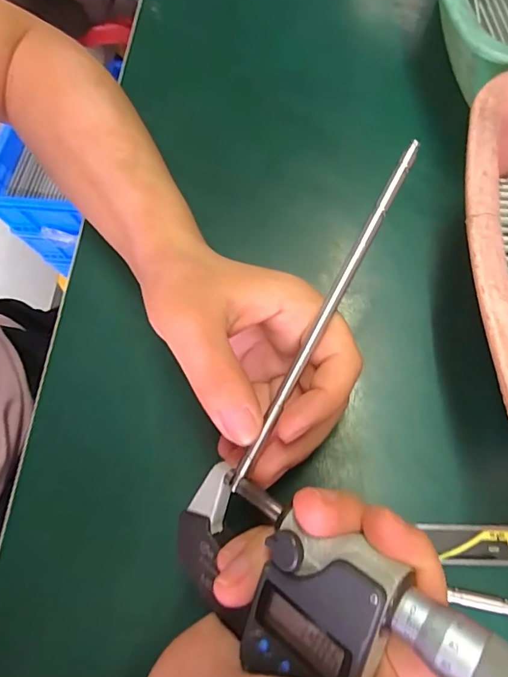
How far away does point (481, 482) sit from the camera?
0.707 ft

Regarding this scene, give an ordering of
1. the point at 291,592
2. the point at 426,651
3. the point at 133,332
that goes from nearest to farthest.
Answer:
the point at 426,651 → the point at 291,592 → the point at 133,332

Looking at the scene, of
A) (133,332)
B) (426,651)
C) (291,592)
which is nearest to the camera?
(426,651)

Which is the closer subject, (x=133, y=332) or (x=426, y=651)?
(x=426, y=651)

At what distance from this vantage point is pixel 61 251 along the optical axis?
982 mm

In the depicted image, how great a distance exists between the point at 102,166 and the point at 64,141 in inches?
1.34

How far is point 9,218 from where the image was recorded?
0.894m

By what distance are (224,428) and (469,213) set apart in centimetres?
14.1

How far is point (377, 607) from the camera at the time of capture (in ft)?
0.412

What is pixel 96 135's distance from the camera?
0.808ft

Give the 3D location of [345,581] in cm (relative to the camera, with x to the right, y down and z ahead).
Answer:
(2.8, 7.0, 13.2)

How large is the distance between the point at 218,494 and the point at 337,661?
2.87 inches

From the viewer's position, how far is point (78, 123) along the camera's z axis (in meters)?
0.250

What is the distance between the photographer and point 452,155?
275mm

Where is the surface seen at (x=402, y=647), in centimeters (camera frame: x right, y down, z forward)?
(4.8, 9.6, 13.9)

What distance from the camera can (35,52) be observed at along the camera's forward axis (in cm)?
26.6

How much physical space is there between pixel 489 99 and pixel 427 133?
9.4cm

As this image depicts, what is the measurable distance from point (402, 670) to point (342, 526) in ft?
0.146

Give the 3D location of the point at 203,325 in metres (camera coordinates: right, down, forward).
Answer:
(-0.017, -0.006, 0.176)

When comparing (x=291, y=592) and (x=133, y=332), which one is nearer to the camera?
(x=291, y=592)

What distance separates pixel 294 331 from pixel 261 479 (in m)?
0.060

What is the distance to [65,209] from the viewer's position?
0.856 m
